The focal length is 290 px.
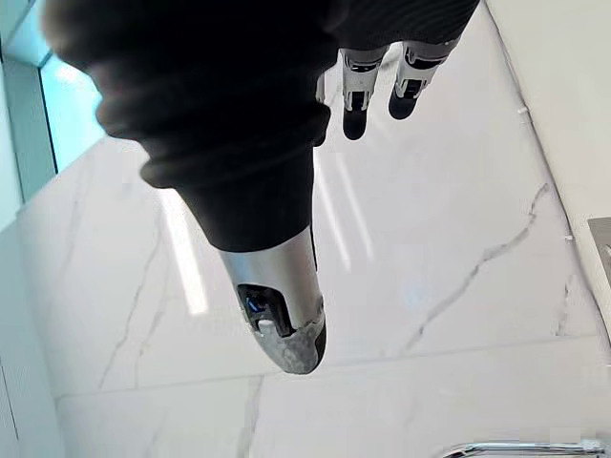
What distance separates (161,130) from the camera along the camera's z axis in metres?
0.053

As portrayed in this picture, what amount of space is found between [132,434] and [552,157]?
47.24 inches

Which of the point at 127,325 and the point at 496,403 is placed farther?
the point at 127,325

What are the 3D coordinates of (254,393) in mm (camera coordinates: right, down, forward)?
(-103, 364, 688)

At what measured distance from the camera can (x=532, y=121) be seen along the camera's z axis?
17.64 inches

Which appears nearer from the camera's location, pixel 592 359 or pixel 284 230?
pixel 284 230

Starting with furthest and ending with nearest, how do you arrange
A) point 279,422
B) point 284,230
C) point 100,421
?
point 100,421
point 279,422
point 284,230

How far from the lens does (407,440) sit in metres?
0.548

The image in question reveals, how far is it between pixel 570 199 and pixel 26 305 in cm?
165.9

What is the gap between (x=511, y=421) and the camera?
483 mm

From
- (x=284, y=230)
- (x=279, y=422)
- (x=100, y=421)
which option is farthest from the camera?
(x=100, y=421)

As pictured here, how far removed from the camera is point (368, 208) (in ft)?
1.930

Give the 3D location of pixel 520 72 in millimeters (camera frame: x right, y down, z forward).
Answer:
(342, -258, 438)

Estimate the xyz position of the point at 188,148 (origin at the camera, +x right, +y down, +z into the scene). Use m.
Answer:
(-0.021, -0.018, 0.056)

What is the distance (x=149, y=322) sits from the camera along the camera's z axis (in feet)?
2.751

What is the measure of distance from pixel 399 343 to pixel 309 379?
0.212 metres

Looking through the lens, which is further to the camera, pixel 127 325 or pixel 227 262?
pixel 127 325

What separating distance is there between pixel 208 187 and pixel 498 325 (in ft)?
1.914

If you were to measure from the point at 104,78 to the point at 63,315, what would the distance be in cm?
128.1

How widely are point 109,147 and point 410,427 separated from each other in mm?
1117

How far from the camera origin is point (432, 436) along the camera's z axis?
1.741 ft

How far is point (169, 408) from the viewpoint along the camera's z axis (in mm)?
800

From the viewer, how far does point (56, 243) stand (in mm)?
1044
